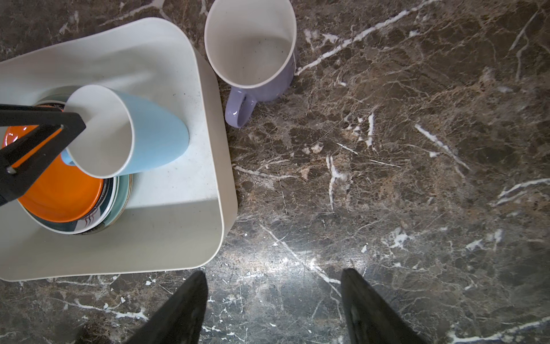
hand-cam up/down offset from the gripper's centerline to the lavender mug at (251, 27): Up 12.6 centimetres
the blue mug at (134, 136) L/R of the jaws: Left
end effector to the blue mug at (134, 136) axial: 11.6 centimetres
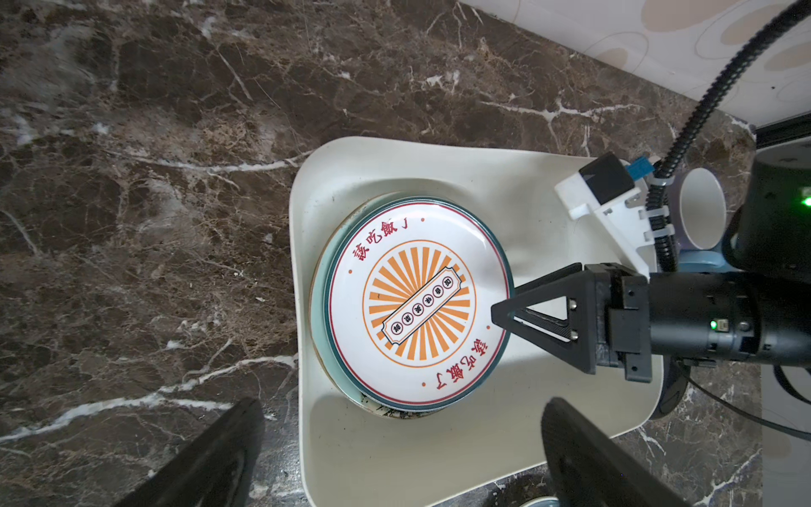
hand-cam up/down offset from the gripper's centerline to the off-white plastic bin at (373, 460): Down 17.7 centimetres
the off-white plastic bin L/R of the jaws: Left
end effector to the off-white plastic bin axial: 8.7 centimetres
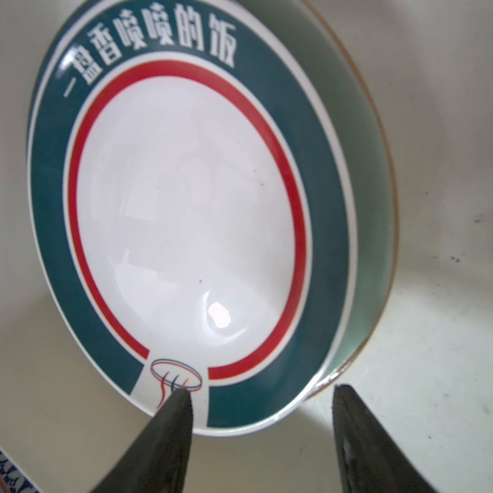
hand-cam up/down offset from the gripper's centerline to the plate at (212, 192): Up 5.2 centimetres
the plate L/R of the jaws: Left
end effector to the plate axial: 5.6 centimetres
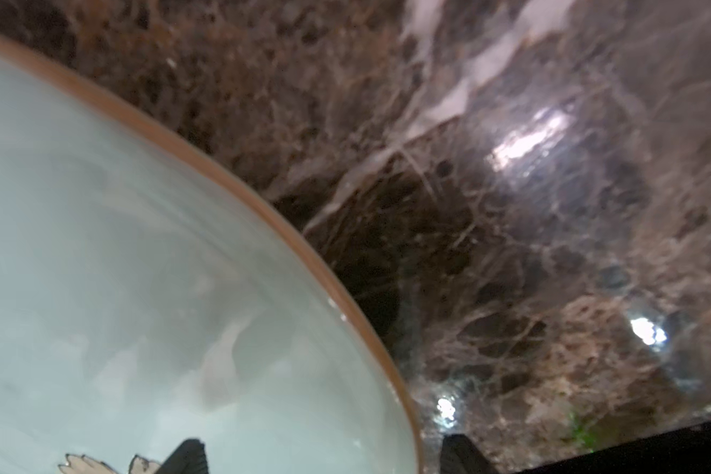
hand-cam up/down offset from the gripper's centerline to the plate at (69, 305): Up 3.1 centimetres
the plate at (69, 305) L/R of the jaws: Left
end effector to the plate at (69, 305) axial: 2.0 centimetres
